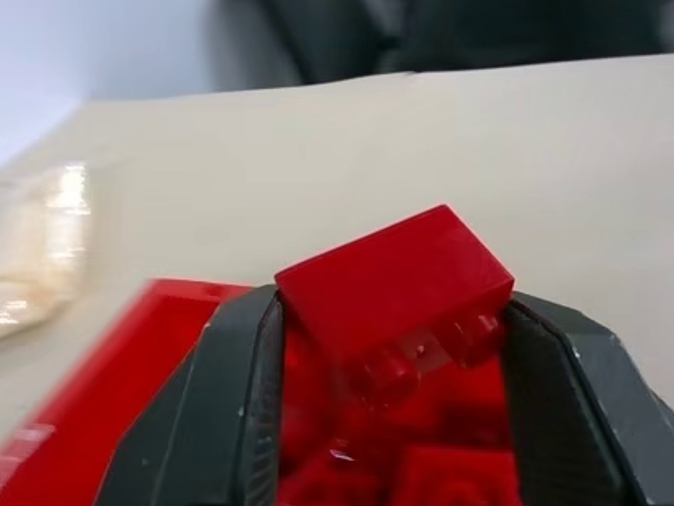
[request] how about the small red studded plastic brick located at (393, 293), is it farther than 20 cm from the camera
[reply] nope
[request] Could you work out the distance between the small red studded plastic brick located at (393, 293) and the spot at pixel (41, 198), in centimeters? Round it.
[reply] 52 cm
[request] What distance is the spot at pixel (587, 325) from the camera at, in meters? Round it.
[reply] 0.08 m
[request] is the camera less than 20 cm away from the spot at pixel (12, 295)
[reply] nope
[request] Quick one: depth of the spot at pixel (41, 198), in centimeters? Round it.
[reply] 54 cm
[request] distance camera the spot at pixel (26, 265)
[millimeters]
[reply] 447 mm
